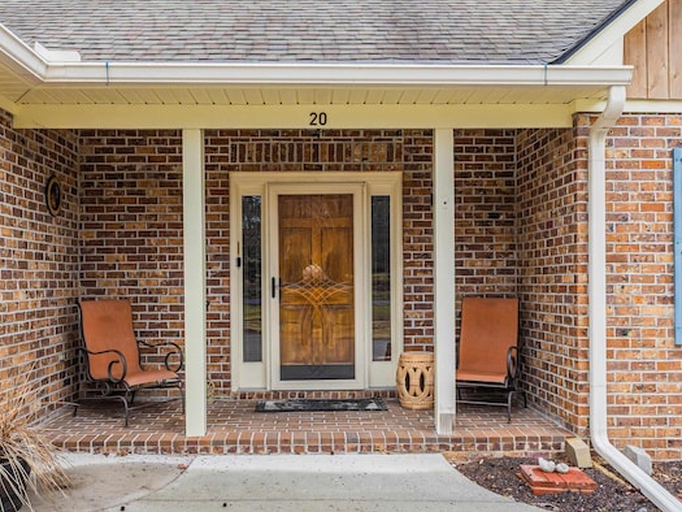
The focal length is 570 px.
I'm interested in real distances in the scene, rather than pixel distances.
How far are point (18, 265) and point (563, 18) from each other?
4.71 meters

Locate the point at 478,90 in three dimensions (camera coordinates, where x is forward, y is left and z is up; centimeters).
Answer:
(369, -87, 105)

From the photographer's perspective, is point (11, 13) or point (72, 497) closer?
point (72, 497)

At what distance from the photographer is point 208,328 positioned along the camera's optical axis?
5179 millimetres

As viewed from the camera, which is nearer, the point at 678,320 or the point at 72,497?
the point at 72,497

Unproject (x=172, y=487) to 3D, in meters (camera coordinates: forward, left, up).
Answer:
(3.30, 0.99, -1.35)

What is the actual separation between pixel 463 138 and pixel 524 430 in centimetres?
260

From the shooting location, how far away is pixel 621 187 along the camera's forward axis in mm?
3986

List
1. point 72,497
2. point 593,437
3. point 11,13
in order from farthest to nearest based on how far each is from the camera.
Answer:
point 11,13 > point 593,437 > point 72,497

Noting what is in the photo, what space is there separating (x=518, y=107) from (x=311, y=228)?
212 centimetres

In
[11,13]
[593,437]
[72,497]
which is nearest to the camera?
[72,497]

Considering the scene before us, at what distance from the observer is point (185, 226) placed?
3851 millimetres

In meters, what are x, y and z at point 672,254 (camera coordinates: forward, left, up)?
(3.98, -2.26, 0.01)

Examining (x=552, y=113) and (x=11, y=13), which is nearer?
(x=552, y=113)

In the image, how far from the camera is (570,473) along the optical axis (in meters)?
3.42

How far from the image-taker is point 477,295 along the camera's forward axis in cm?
524

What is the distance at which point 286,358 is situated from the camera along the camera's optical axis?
17.4ft

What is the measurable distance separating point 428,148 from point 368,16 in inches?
49.7

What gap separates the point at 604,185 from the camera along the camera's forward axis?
13.0ft

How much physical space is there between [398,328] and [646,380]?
207cm

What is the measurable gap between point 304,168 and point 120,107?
70.3 inches

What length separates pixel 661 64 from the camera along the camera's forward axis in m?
4.00

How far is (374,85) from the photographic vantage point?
354cm
